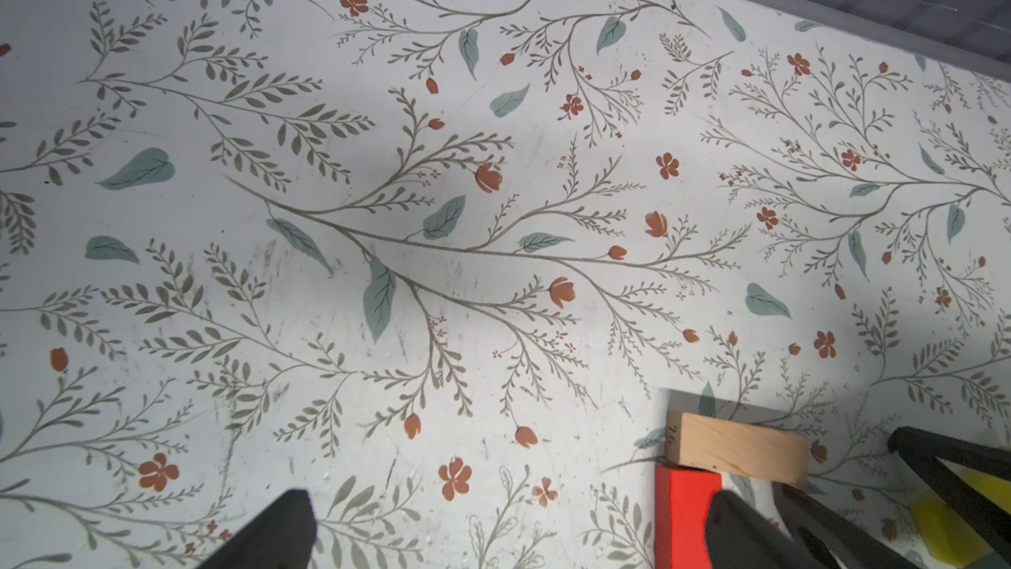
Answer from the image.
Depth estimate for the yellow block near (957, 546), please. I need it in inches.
9.0 inches

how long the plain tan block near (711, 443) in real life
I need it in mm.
78 millimetres

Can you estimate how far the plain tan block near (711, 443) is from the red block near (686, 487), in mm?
25 millimetres

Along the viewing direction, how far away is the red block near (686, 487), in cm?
20.6 centimetres

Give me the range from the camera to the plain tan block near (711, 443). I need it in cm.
21.4 centimetres

